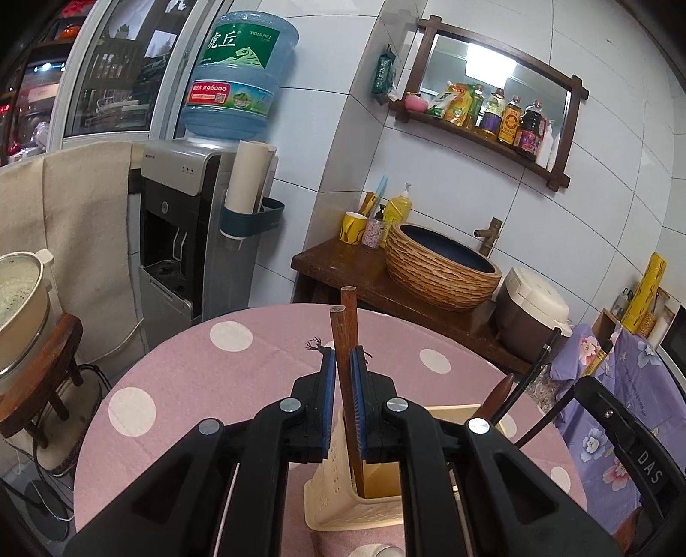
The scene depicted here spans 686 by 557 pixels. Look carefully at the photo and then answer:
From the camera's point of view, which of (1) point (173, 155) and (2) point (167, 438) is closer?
(2) point (167, 438)

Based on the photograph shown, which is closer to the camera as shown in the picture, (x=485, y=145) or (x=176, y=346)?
(x=176, y=346)

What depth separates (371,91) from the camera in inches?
25.33

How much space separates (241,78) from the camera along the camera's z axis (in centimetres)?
45.2

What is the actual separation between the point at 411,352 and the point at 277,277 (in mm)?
533

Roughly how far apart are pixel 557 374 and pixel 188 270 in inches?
41.34

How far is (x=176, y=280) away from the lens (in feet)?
2.31

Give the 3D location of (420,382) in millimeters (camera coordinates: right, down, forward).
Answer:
(134, 166, 424)

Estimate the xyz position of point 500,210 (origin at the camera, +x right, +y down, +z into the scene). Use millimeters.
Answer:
(618, -306, 875)

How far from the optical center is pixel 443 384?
0.43m

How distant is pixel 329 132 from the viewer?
0.63m

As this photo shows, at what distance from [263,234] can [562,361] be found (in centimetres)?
100.8

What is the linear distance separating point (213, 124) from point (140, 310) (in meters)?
0.72

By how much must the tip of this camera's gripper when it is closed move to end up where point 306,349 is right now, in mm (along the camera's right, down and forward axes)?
(-61, 67, 289)

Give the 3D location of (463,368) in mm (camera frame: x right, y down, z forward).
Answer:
(250, 168, 490)

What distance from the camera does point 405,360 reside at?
18.32 inches

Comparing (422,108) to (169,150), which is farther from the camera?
(422,108)

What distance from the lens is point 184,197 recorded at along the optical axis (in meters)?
0.52

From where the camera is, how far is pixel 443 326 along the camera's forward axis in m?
0.63

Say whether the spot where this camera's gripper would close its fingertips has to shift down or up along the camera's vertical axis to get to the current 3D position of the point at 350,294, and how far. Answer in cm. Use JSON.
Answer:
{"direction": "up", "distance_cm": 3.2}

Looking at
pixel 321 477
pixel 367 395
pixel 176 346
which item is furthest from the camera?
pixel 176 346

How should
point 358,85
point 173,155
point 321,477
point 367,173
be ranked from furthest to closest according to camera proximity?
point 367,173 > point 358,85 > point 173,155 > point 321,477

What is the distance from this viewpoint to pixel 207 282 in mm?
673

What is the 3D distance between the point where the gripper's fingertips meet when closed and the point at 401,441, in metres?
0.07

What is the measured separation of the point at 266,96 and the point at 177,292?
0.61m

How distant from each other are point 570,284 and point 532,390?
0.60 metres

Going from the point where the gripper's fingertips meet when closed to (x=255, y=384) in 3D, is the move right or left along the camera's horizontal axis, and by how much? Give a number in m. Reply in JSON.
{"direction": "left", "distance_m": 0.119}
